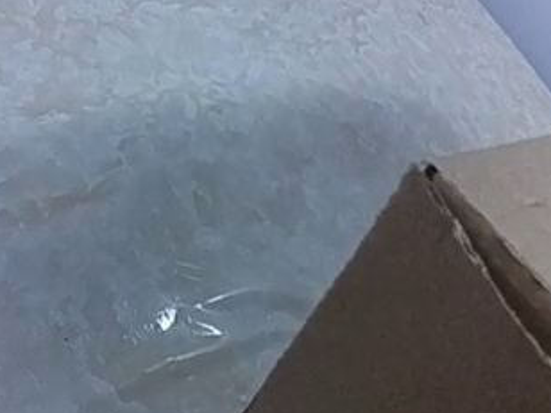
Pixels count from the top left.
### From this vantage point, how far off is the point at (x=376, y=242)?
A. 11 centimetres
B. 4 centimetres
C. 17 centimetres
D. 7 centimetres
A

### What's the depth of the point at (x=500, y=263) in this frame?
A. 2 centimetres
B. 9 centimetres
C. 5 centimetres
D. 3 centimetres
B

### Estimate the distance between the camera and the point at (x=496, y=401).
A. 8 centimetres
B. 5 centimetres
A

